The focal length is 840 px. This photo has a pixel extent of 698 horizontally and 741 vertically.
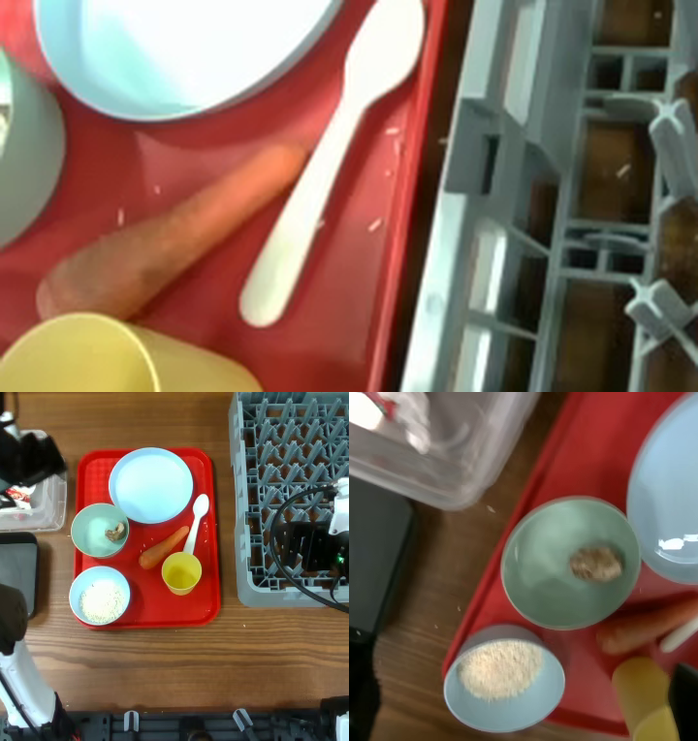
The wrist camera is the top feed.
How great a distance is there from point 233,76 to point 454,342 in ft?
0.692

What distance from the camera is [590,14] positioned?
0.320 m

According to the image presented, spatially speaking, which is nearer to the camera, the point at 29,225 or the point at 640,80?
the point at 640,80

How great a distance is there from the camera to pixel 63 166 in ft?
1.470

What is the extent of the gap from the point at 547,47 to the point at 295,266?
0.144m

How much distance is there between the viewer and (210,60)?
1.379ft

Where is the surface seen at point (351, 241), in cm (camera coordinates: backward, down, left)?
(-36.1, 1.9, -0.3)

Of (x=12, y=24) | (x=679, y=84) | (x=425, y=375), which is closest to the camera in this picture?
(x=425, y=375)

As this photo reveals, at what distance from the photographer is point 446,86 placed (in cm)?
35.6

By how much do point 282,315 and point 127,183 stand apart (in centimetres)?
11.2

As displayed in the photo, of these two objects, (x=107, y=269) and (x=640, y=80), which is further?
(x=107, y=269)

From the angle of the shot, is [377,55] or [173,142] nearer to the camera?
[377,55]

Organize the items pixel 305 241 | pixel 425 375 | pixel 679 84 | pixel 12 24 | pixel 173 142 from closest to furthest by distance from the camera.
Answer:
1. pixel 425 375
2. pixel 679 84
3. pixel 305 241
4. pixel 173 142
5. pixel 12 24

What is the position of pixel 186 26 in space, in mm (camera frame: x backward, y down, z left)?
(-433, -84, 77)

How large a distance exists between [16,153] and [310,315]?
0.157 metres

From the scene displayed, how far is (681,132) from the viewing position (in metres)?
0.230

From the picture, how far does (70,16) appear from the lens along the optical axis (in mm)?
465

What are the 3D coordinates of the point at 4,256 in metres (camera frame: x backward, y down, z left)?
(-0.451, 0.029, 0.164)

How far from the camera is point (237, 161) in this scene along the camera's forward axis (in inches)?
15.78

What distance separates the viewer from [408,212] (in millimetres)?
340

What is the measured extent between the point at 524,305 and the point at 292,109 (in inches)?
5.92

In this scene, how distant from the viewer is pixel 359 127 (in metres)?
0.368

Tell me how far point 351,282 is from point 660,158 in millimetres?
148
